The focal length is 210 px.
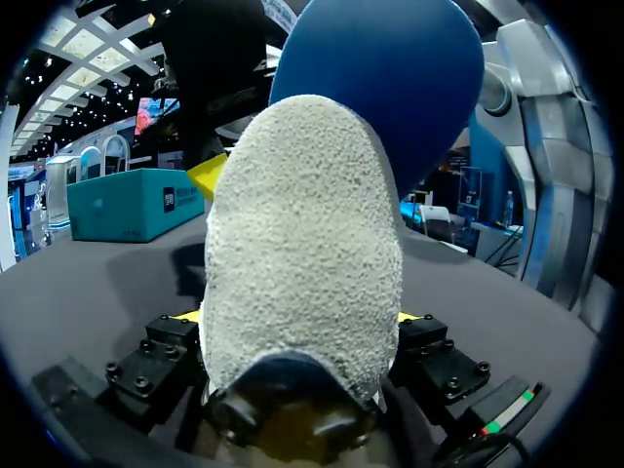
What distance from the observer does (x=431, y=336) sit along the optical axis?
63mm

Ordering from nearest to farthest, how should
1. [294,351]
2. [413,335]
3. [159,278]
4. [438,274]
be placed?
[294,351], [413,335], [159,278], [438,274]

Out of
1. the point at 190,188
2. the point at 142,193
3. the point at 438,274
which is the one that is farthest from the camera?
the point at 190,188

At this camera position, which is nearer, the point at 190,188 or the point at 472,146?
the point at 190,188

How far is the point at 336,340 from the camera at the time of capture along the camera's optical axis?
43 millimetres

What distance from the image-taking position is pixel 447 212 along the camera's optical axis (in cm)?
166.2

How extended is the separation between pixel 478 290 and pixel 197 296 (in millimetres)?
322

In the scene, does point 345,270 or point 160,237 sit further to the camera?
point 160,237

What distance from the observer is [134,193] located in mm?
278

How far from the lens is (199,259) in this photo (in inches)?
10.38

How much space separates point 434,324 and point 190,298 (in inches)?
7.67

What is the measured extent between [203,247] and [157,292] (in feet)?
0.514

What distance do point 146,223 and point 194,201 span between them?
10.23 inches

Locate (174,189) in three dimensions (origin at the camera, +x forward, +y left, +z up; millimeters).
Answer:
(413, 312, 104)

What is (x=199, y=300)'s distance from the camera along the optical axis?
0.552ft

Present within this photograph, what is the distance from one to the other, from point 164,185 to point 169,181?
0.084 feet

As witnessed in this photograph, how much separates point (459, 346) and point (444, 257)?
9.22 inches

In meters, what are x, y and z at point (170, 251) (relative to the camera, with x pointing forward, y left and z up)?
(0.286, 0.221, -0.029)

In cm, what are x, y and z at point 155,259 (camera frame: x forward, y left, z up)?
(24.5, 22.0, -3.9)

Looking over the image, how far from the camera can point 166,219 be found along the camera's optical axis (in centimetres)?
38.2

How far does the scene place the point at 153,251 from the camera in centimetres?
27.8

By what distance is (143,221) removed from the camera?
0.298 m

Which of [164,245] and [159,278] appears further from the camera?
[164,245]
